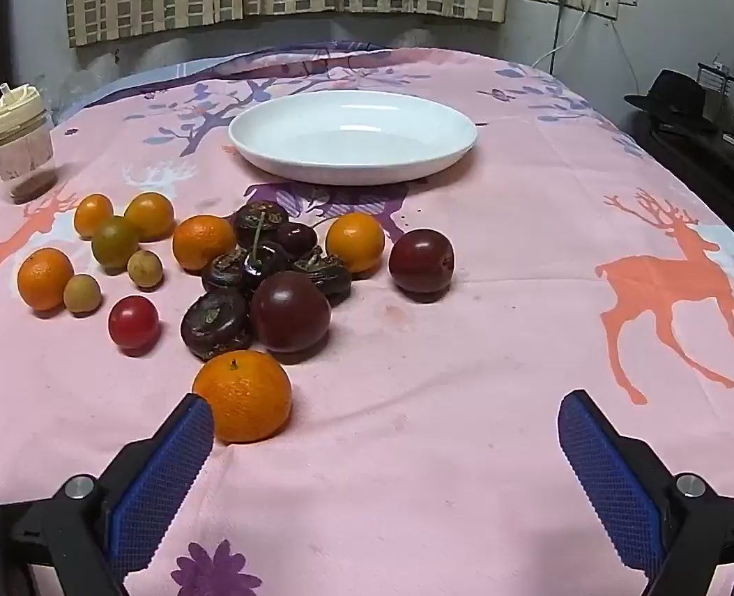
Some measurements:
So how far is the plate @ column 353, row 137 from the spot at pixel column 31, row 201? 38.7cm.
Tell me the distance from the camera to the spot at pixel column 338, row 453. 16.8cm.
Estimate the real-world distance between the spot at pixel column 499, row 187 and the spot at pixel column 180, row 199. 28.9cm.
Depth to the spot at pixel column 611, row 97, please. 117.2cm.
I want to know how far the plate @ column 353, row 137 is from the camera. 45.2cm.
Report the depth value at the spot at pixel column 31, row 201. 37.2cm.
